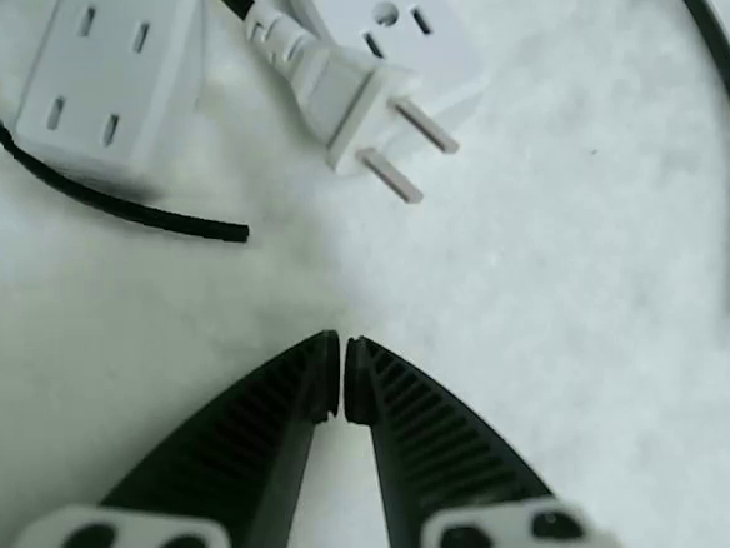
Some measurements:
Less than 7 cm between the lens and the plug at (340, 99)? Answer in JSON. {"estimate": false}
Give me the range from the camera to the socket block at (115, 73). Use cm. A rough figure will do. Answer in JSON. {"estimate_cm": 12}
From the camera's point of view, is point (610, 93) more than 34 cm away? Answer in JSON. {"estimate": false}
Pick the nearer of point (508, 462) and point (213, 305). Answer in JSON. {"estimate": "point (508, 462)"}
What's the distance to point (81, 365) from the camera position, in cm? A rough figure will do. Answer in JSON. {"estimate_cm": 13}
